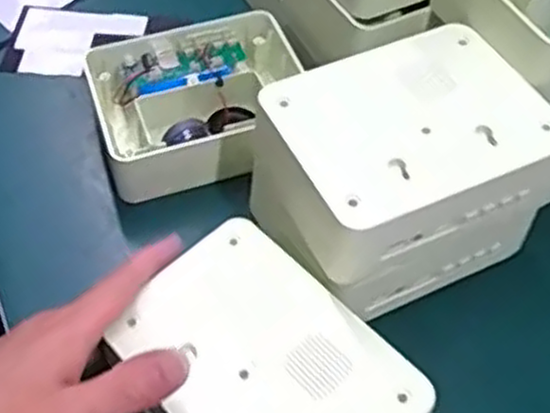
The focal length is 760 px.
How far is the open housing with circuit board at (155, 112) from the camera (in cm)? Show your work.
Edges: (96, 121), (303, 69)
Physical span ≈ 14.9 cm
Span in pixels = √((303 - 96)² + (121 - 69)²) = 213 px
Depth = focal length · physical span / span in pixels = 760 · 14.9 / 213 = 53.2 cm
